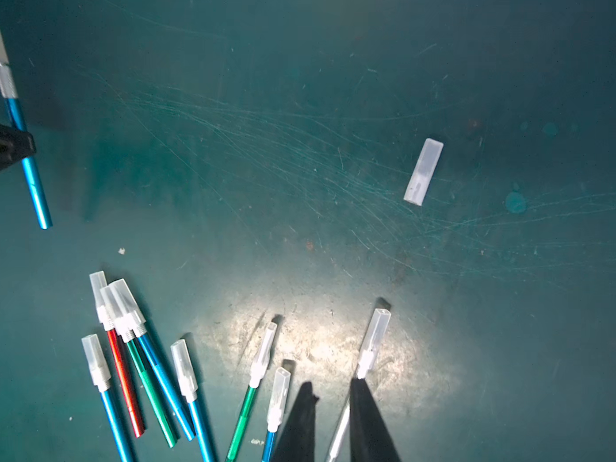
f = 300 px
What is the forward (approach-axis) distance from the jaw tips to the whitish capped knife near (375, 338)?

Estimated 0.099 m.

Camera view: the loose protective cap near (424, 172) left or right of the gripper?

Hmm, right.

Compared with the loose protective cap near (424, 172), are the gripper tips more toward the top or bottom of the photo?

The gripper tips are closer to the bottom edge than the loose protective cap near (424, 172).

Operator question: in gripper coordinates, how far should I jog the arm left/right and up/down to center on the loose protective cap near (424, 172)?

You'd move 0.063 m to the right and 0.033 m up.

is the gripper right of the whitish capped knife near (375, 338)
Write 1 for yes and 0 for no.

0

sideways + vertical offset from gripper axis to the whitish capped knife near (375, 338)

Aligning the claw with the whitish capped knife near (375, 338) in the tool frame takes 0.035 m to the right and 0.072 m down.

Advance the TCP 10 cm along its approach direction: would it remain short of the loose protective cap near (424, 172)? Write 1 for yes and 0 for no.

1

